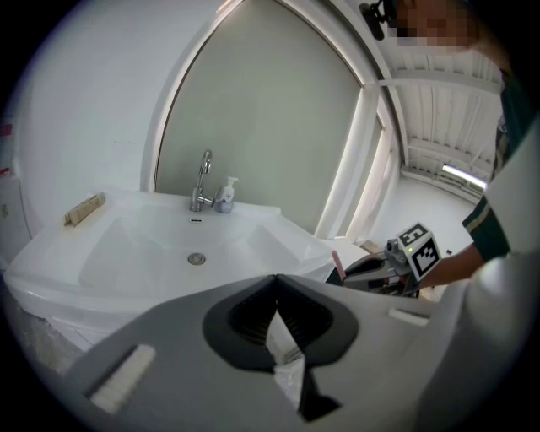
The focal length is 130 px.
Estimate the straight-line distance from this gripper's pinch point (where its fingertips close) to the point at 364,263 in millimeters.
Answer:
248

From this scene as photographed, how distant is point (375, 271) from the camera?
194mm

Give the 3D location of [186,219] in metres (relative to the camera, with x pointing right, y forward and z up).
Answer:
(-0.344, 0.453, -0.017)

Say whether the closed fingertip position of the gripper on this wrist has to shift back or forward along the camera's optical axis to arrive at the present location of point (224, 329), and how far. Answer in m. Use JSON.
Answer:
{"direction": "back", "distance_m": 0.068}

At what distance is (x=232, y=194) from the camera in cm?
56.3

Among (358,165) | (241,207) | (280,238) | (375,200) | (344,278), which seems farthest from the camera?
(375,200)

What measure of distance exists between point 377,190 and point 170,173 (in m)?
2.766

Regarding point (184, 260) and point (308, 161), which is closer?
point (184, 260)

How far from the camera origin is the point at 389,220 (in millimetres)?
2629

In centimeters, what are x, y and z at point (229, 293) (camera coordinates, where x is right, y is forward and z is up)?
(-2.6, 6.8, -4.7)

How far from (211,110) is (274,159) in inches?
19.38

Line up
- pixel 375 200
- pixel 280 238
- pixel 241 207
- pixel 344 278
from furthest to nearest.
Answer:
pixel 375 200 → pixel 241 207 → pixel 280 238 → pixel 344 278

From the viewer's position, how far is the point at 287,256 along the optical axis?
47.0 centimetres

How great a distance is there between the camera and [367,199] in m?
1.975

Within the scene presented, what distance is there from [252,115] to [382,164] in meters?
2.359

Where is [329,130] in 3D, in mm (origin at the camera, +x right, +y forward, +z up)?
(537, 999, 798)

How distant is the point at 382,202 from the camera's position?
235.5 centimetres

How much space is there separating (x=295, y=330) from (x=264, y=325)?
2.4 cm

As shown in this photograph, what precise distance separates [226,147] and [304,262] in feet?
2.295

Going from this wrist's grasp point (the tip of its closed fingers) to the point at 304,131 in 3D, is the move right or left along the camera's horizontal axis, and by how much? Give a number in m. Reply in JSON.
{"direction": "right", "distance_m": 0.241}

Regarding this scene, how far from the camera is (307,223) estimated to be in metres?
1.356

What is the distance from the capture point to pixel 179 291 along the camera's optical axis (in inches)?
11.74

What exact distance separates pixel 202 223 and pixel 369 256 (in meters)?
0.575

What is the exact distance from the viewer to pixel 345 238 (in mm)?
2183

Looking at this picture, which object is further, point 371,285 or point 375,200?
point 375,200

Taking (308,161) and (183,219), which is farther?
(308,161)

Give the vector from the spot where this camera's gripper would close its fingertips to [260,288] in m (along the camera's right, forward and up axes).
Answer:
(-0.016, -0.034, 0.005)
